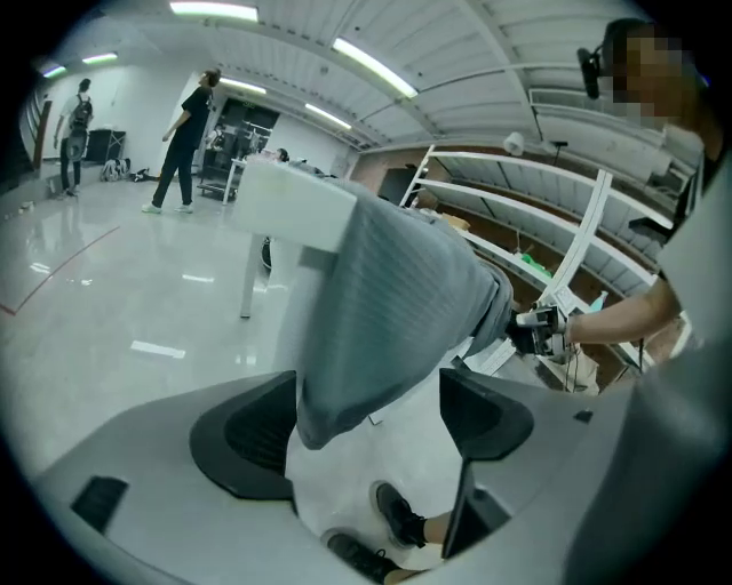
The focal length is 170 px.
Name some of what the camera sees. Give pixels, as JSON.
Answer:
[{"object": "hanging cloth", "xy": [390, 309]}]

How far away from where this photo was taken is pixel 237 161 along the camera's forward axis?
1912 mm

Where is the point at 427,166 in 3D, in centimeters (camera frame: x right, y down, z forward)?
(105.9, -233.2, 275.6)

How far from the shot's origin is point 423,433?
698 mm

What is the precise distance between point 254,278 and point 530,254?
2.40 metres

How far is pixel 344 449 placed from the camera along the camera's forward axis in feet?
1.77

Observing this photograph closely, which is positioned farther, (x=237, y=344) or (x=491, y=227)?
(x=491, y=227)

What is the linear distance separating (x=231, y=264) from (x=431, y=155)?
2.60 m

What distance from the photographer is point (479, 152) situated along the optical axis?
6.458 ft

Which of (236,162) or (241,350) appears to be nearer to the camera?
(241,350)

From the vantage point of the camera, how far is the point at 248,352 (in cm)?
72.7

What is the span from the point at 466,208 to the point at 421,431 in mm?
2482

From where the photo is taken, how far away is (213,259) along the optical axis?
1124 millimetres

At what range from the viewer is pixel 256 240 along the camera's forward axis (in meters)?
0.68

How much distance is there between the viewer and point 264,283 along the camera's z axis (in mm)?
1211

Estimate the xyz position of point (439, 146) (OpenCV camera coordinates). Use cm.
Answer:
(131.2, -273.5, 260.2)

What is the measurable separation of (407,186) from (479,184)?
44.17 inches

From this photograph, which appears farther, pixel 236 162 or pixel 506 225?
pixel 236 162
